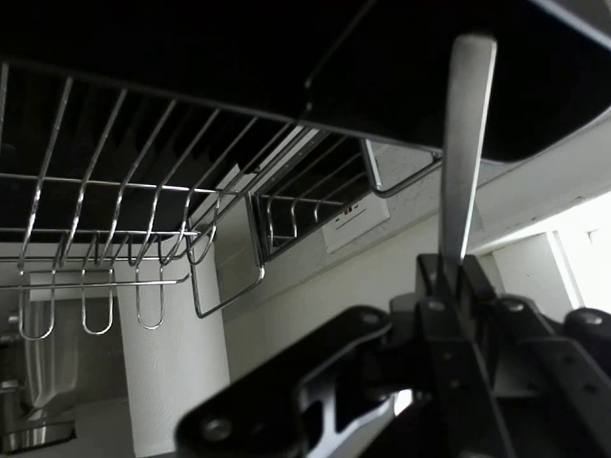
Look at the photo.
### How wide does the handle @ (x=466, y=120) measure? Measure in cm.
A gripper closing on the handle @ (x=466, y=120) needs an opening of about 1.1 centimeters.

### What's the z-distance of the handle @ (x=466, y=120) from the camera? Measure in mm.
The estimated depth of the handle @ (x=466, y=120) from the camera is 132 millimeters.

